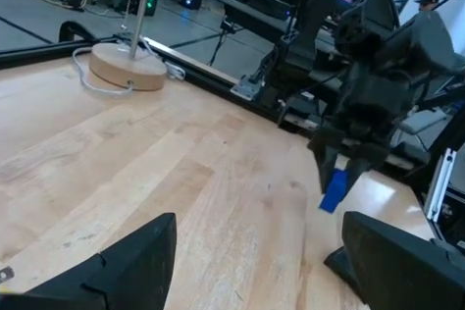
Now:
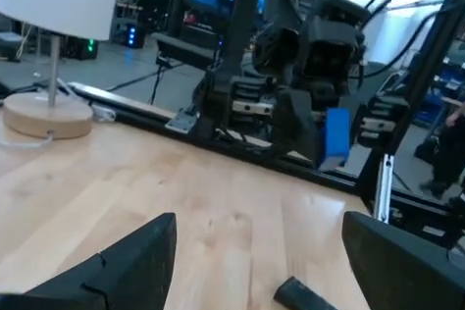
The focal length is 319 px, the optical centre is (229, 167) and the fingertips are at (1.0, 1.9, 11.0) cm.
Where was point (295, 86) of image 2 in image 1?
[376, 74]
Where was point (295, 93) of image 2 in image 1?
[374, 79]
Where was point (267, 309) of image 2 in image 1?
[317, 271]
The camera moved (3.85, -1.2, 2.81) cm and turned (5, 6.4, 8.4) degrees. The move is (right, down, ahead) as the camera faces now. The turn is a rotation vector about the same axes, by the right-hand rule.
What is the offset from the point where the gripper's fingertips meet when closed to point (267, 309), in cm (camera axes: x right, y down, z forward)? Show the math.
Match in image 1: (317, 271)
Lens distortion: small
Without the rotation = (317, 271) rotated by (-5, -6.4, -8.4) degrees = (298, 288)
Parallax in x = 298 - 267 = 31 px
Pixels from centre = 298 - 229 = 69 px
Depth = (focal length * move right - pixels from centre * move ahead) / parallax = (319 * 3.85 - 69 * 2.81) / 31 = (1228.15 - 193.89) / 31 = 1034.26 / 31 = 33.4 cm
Right of the camera: about 4.0 cm
Down from the camera: about 15.1 cm
Offset = (right, down, depth) - fingertips = (4.0, 15.1, 33.4) - (1.0, 1.9, 11.0) = (3.0, 13.2, 22.4) cm
Between the fingers? no
